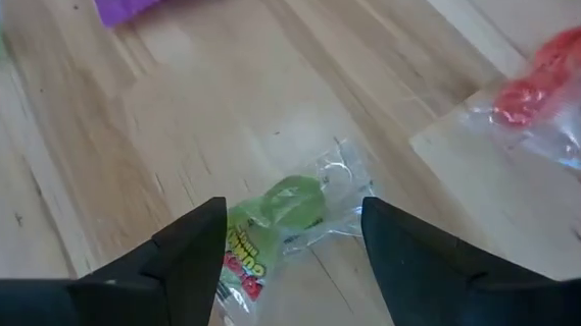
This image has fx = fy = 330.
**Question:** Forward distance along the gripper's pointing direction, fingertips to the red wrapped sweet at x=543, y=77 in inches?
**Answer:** 0.9 in.

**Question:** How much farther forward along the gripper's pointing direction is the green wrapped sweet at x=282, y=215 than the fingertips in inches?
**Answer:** 0.4 in.

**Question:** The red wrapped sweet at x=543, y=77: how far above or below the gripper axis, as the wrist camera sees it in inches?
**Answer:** 1.7 in up.

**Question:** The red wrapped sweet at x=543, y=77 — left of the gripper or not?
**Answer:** No.

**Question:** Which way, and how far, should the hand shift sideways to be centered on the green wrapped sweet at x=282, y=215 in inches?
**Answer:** 0.2 in left.

